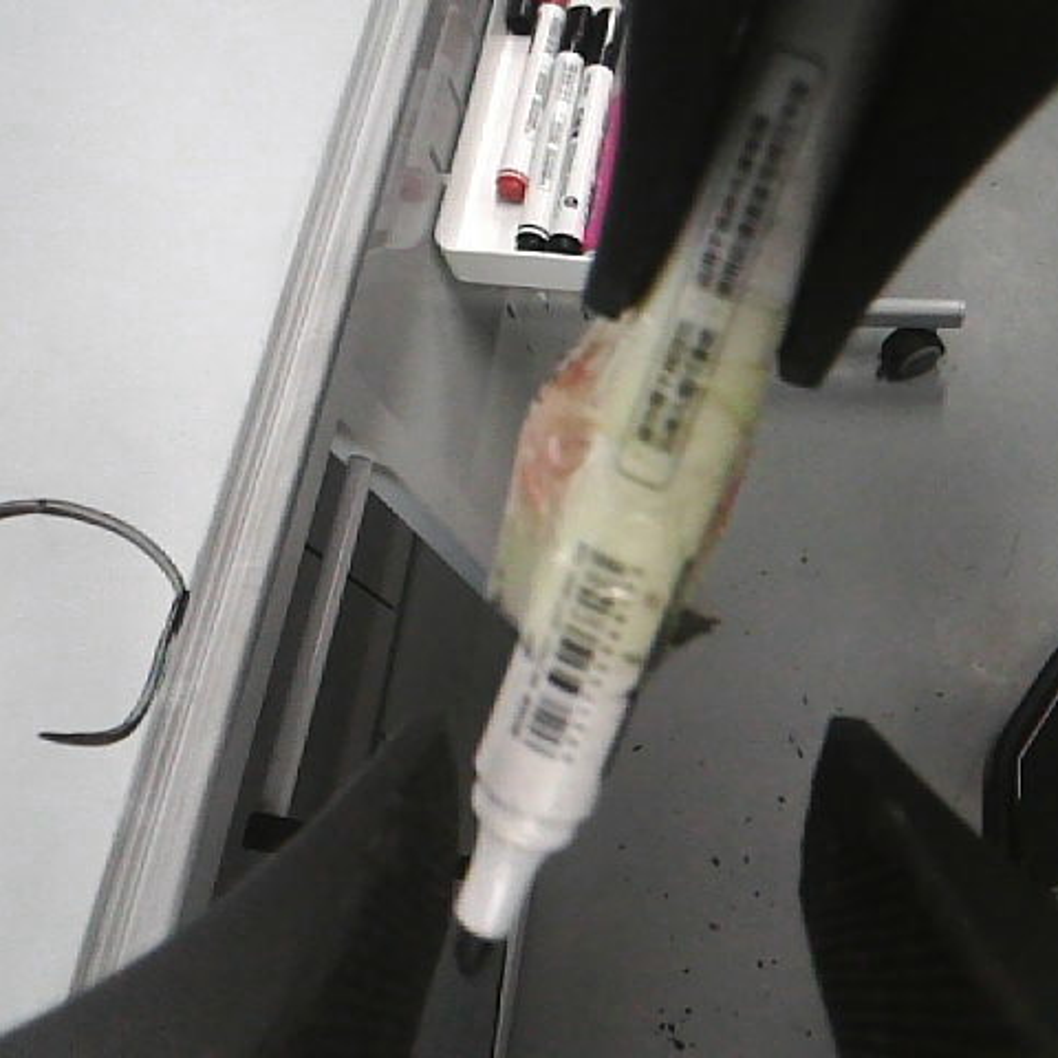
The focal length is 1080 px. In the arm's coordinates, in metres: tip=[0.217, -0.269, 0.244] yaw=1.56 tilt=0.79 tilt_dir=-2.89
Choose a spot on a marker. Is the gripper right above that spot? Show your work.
Marker: pixel (512, 177)
Spot straight below the gripper: (630, 794)
Offset right in the picture ≈ -0.122 m
Offset up in the picture ≈ 0.310 m
Picture right, in the arm's axes = (cos(yaw), sin(yaw)) = (cos(1.56), sin(1.56)) = (0.011, 1.000)
Picture up, in the arm's axes = (-sin(yaw), cos(yaw)) = (-1.000, 0.011)
Move = offset right × picture right + offset up × picture up = -0.122 × (0.011, 1.000) + 0.310 × (-1.000, 0.011) = (-0.311, -0.119) m
Target = tip + move = (0.217, -0.269) + (-0.311, -0.119) = (-0.094, -0.388) m
Length of the move = √((-0.311)² + (-0.119)²) = 0.333 m
Lined up (within 0.02 m)? 0.333 ≥ 0.02, so no
